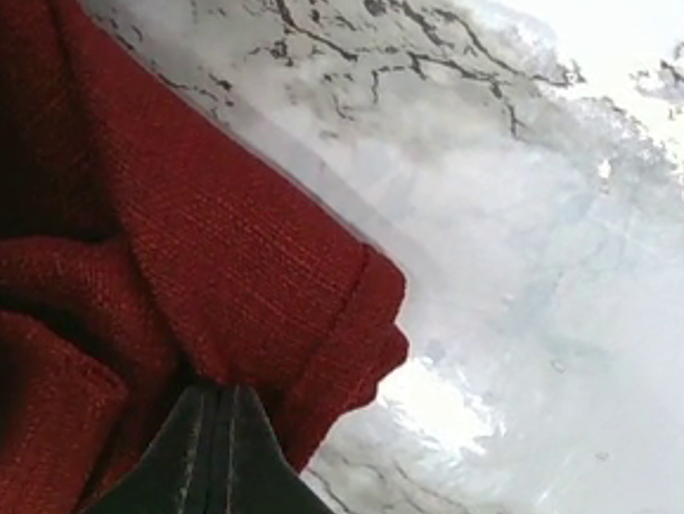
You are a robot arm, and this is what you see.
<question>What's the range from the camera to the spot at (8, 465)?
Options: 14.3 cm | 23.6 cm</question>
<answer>14.3 cm</answer>
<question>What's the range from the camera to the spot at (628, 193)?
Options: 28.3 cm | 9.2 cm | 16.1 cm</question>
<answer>16.1 cm</answer>
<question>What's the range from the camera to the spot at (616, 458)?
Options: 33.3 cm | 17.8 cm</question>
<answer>17.8 cm</answer>
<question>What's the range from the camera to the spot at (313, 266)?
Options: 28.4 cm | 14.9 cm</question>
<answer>14.9 cm</answer>
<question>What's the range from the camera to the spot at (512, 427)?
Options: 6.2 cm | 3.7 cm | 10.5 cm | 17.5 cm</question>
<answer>17.5 cm</answer>
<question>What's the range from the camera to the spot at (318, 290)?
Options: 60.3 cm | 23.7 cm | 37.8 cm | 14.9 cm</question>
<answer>14.9 cm</answer>
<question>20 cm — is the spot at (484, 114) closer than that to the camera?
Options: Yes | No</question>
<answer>Yes</answer>
